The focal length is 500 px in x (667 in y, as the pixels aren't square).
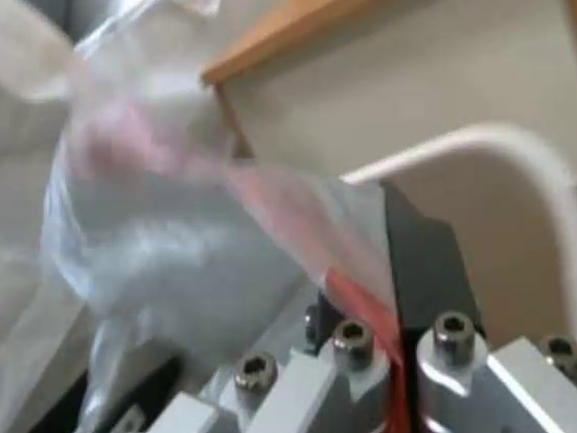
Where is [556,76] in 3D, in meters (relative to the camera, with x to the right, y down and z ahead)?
(0.175, -0.068, 0.306)

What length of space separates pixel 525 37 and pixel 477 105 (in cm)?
5.7

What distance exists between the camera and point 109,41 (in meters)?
0.580

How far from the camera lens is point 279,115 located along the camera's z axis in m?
0.505

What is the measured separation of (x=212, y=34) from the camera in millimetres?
638

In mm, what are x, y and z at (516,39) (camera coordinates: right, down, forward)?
(150, -87, 311)

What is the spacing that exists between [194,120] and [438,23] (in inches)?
13.49

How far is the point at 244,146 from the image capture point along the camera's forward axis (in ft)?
1.886

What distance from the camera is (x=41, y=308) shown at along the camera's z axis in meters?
0.466

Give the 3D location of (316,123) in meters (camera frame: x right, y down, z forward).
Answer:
(0.027, -0.067, 0.477)

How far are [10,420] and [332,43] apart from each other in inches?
13.91

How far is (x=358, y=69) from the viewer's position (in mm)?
408

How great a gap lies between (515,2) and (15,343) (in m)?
0.441

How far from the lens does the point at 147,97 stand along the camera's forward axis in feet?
1.907

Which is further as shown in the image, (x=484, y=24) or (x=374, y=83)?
(x=374, y=83)

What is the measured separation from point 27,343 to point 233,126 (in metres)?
0.247

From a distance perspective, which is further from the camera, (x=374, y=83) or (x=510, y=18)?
(x=374, y=83)

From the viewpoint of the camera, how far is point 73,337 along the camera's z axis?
0.477 meters

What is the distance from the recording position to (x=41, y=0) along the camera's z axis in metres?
0.636

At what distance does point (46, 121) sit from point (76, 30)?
31.6 centimetres
